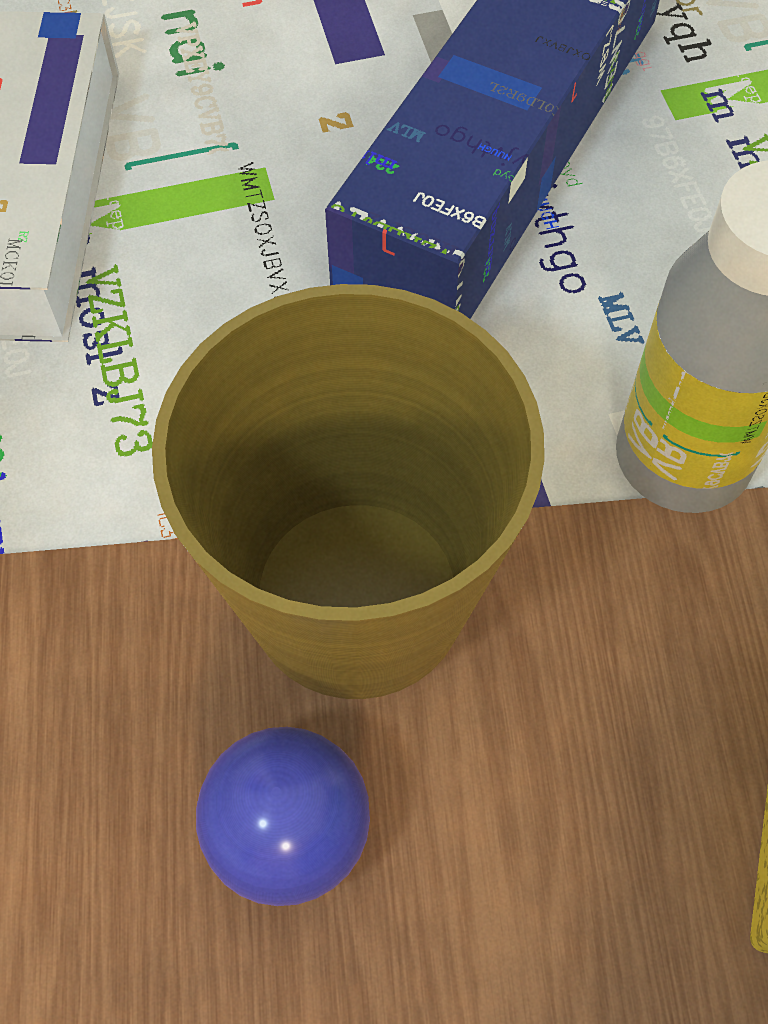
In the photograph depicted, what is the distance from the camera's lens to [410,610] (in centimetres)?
25.5

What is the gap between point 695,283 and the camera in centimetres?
29.6

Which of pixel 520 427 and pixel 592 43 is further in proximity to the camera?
pixel 592 43

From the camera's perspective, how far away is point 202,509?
0.978ft

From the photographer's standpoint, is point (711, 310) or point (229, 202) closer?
point (711, 310)

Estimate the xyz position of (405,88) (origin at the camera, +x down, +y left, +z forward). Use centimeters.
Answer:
(-15.6, -0.8, 44.9)

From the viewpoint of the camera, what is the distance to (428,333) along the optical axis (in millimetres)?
298

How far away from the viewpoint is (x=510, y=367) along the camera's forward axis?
0.930 feet

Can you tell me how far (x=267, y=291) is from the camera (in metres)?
0.405

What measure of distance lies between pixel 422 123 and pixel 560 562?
144mm

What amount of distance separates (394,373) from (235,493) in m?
0.053

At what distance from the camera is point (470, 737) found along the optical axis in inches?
13.05

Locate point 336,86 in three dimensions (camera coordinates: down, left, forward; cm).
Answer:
(-15.7, 1.8, 44.9)

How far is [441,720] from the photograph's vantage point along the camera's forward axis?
0.334 metres

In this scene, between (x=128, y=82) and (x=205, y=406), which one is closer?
(x=205, y=406)

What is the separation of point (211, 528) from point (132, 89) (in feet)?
0.728

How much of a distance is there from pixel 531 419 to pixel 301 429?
76 millimetres
